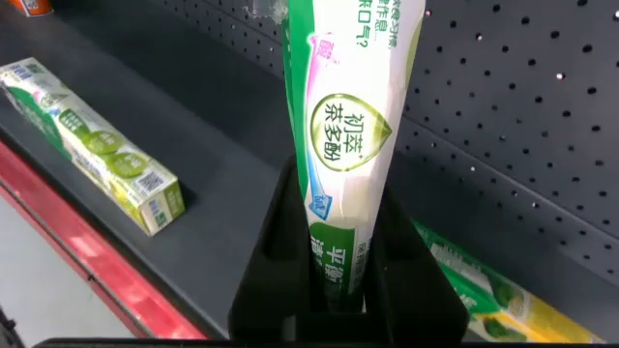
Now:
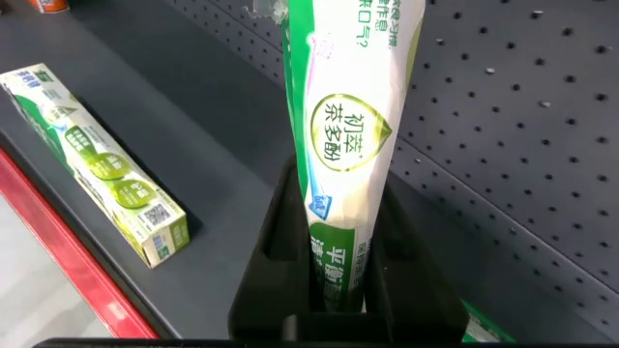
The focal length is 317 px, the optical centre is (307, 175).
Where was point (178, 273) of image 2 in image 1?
[176, 239]
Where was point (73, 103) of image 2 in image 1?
[65, 90]
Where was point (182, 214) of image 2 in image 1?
[174, 179]
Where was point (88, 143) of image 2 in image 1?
[81, 123]
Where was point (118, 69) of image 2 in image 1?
[106, 63]
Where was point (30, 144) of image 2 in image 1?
[28, 135]
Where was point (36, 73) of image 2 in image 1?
[27, 66]
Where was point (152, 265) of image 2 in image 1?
[151, 233]
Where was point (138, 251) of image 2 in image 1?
[137, 221]
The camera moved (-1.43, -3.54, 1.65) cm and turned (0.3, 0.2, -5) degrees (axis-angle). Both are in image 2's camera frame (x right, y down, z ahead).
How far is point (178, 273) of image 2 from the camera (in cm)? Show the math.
Same point in image 1: (176, 239)
Lens distortion: small
Corrected for the turn = (176, 239) rotated by (-0.3, -0.2, 5) degrees = (169, 229)
Disparity in y = 229 - 273 = -44 px
Pixels from centre = 229 - 175 = 54 px
Depth = (focal length × move down - pixels from centre × move ahead) / disparity = (317 × (-3.54) - 54 × 1.65) / (-44) = (-1122.18 - 89.1) / (-44) = -1211.28 / (-44) = 27.5 cm
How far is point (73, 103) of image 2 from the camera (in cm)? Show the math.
Same point in image 1: (65, 90)
Lens distortion: small
Corrected for the turn = (65, 90) rotated by (-0.3, -0.2, 5) degrees = (72, 71)
Disparity in y = 71 - 103 = -32 px
Pixels from centre = 71 - 175 = -104 px
Depth = (focal length × move down - pixels from centre × move ahead) / disparity = (317 × (-3.54) - (-104) × 1.65) / (-32) = (-1122.18 - (-171.6)) / (-32) = -950.58 / (-32) = 29.7 cm
